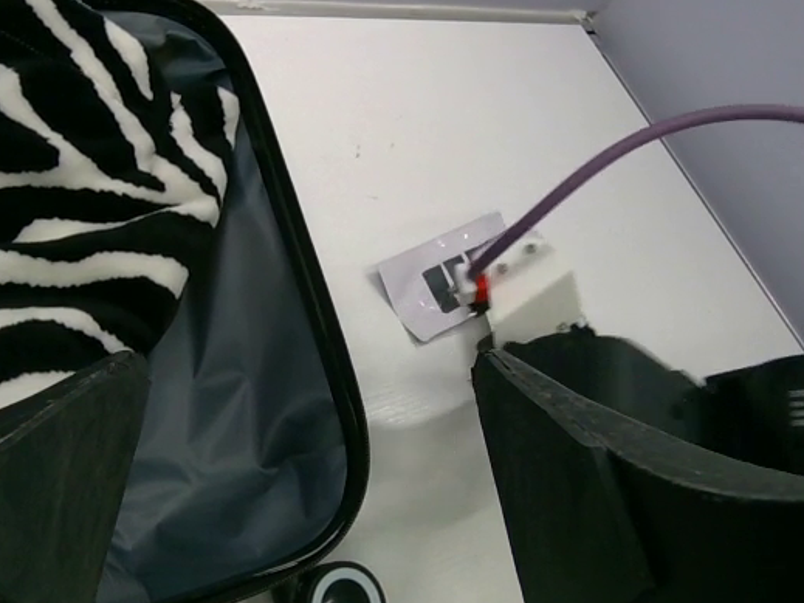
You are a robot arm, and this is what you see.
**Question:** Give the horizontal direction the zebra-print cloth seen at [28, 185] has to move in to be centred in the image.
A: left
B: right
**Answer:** B

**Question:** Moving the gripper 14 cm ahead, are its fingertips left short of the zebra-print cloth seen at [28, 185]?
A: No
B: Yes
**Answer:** B

